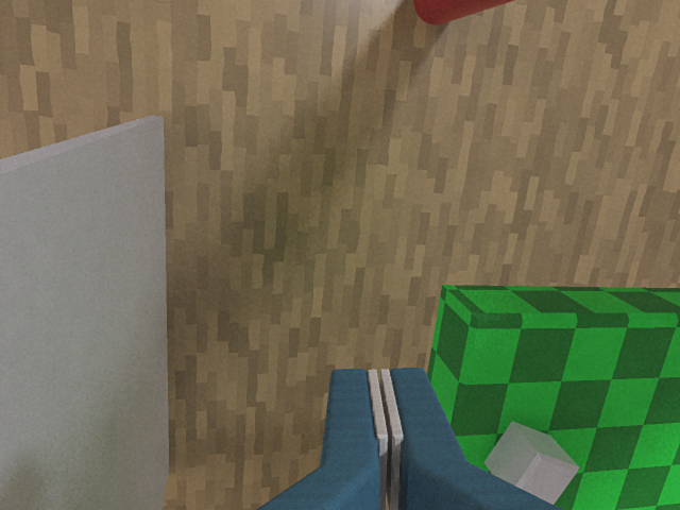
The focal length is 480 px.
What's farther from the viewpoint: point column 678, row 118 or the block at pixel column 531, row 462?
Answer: point column 678, row 118
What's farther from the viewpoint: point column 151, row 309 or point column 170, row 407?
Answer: point column 170, row 407
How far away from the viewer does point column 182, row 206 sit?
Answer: approximately 91.3 cm
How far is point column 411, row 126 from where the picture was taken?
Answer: approximately 95.3 cm
